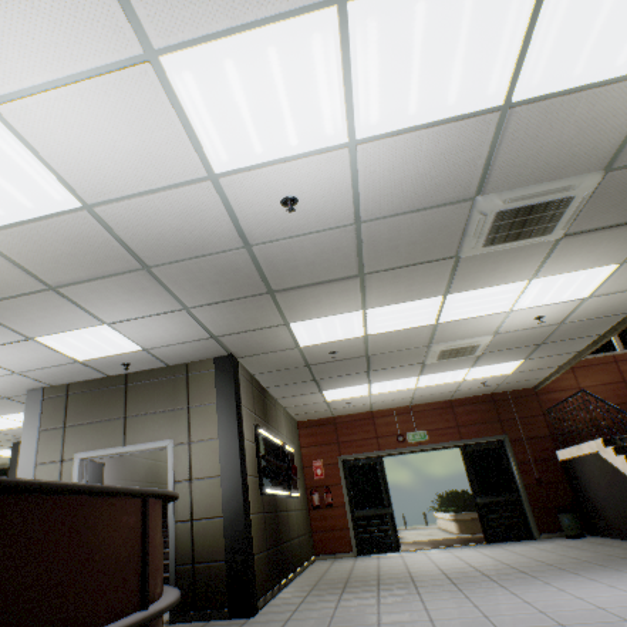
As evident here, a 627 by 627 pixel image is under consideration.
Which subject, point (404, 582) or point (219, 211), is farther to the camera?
point (404, 582)

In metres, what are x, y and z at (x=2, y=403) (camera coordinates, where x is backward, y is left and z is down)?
(-7.37, 5.41, 1.55)

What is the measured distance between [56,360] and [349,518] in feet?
27.0

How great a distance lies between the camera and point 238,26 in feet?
7.35

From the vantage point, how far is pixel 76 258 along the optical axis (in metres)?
3.82

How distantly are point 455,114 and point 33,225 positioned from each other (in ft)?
10.4

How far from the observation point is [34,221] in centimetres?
330

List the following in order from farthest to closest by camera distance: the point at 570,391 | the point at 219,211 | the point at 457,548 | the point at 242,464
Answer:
the point at 570,391
the point at 457,548
the point at 242,464
the point at 219,211

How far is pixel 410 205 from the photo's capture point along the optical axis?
3.93 meters

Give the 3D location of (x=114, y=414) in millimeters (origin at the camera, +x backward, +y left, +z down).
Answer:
(-6609, 3021, 1516)

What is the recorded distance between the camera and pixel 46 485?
1194 millimetres

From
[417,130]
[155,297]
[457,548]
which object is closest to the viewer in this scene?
[417,130]

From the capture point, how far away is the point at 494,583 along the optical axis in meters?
6.19

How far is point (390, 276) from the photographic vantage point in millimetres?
5125

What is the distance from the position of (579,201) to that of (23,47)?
4301 millimetres

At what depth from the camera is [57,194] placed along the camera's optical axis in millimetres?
3061

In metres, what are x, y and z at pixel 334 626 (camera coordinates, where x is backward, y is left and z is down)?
(-4.71, -0.18, 3.12)

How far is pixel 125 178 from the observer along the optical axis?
9.99 feet

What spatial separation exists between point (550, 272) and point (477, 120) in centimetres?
313

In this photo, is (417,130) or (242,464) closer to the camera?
(417,130)

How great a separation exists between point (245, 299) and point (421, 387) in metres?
6.49

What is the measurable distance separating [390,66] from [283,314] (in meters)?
3.49
